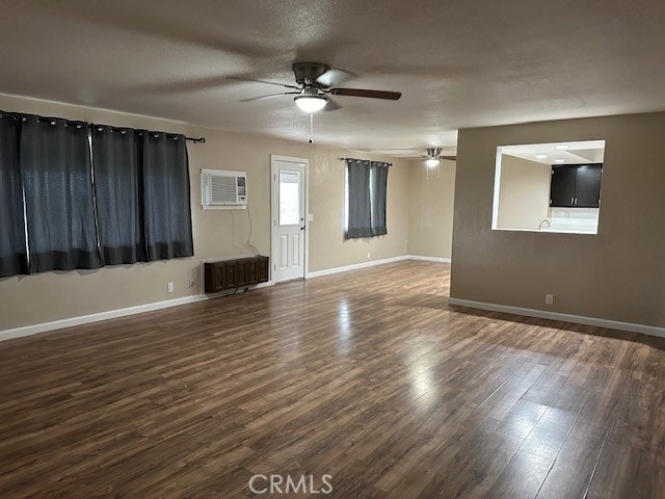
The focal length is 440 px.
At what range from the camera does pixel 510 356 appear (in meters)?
4.18

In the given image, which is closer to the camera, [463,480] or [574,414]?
[463,480]

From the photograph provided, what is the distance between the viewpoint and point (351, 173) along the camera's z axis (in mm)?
8867

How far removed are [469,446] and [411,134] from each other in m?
4.91

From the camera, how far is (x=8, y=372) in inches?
144

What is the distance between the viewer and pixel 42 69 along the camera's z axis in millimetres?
3447

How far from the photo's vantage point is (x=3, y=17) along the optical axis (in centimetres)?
245

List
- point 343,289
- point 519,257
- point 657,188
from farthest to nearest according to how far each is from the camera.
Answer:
point 343,289, point 519,257, point 657,188

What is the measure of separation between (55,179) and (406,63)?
12.6 ft

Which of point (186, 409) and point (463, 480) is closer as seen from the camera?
point (463, 480)

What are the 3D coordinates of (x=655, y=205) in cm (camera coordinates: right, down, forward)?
(351, -48, 481)

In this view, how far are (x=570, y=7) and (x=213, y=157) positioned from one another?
5091 millimetres

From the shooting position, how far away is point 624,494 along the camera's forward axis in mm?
2225

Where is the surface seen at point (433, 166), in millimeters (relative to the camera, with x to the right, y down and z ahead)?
(2375, -1937, 10359)

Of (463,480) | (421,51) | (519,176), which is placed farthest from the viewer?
(519,176)

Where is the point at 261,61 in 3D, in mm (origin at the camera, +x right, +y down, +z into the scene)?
(-517, -1361, 3207)

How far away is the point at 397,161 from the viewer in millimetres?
10344

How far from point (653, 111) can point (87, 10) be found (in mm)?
5260

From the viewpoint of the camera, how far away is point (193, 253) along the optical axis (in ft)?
20.3

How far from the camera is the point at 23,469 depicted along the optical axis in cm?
235

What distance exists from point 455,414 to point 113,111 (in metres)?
4.86

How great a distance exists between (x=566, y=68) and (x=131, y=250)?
4903mm
